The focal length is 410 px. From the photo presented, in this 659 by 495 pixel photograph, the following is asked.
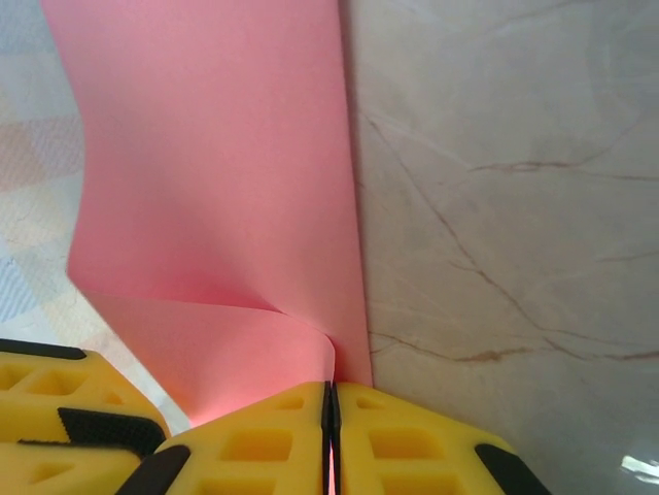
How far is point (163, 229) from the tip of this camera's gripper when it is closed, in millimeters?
62

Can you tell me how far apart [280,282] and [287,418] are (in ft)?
0.093

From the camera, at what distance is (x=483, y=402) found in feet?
0.230

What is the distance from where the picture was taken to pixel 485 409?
0.071 meters

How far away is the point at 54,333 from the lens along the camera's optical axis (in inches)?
10.49

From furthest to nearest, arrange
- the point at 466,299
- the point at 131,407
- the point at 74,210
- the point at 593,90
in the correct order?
the point at 74,210 → the point at 131,407 → the point at 466,299 → the point at 593,90

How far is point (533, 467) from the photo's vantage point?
6.9cm

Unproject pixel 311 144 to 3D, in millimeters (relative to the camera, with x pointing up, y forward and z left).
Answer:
(18, 68, 2)

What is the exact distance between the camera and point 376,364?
3.27 inches

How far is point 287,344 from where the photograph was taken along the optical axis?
9.6 cm

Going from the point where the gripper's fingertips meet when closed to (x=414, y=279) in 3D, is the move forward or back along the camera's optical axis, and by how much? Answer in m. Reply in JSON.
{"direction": "back", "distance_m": 0.024}

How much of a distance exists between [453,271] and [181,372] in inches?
3.62

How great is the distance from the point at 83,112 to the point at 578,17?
11.7cm

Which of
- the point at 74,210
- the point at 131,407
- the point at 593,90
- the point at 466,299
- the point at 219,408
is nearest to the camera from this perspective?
the point at 593,90

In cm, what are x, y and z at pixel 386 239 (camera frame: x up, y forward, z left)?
(0.2, 6.8, -1.0)

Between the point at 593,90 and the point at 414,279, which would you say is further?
the point at 414,279

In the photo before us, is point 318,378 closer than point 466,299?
No

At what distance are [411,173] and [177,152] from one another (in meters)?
0.056

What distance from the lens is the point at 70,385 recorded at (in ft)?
0.323

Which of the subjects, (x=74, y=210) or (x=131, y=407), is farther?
(x=74, y=210)

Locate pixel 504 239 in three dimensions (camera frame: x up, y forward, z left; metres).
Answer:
(0.001, 0.056, -0.025)

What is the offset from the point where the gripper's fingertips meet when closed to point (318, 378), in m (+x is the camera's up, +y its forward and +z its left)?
(0.005, 0.000, 0.003)

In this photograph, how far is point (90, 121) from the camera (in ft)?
0.362

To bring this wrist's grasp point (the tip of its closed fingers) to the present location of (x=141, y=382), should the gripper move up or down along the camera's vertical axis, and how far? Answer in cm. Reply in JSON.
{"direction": "down", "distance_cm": 2.8}

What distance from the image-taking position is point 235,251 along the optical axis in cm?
9.3

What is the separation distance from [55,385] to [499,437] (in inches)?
3.94

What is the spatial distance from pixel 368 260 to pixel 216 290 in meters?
0.049
